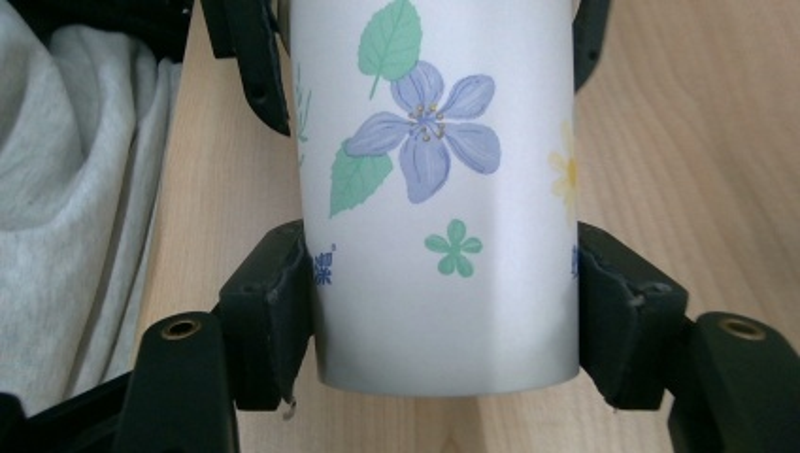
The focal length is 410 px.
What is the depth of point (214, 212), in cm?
19.0
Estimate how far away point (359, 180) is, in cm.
7.3
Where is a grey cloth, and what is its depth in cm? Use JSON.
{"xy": [87, 87], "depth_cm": 21.8}
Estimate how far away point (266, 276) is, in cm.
6.9
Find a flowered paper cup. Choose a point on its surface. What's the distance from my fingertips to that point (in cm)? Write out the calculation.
Where the fingertips would meet: pixel (431, 250), depth ≈ 11.2 cm
Flowered paper cup: pixel (434, 78), depth ≈ 6.8 cm
Ahead = object depth − fingertip depth = 6.8 − 11.2 = -4.4 cm
Right of the fingertips ≈ -0.3 cm
Down from the fingertips ≈ -3.1 cm
Total distance = √(ahead² + right² + down²) = √((-4.4)² + (-0.3)² + (-3.1)²) = 5.4 cm
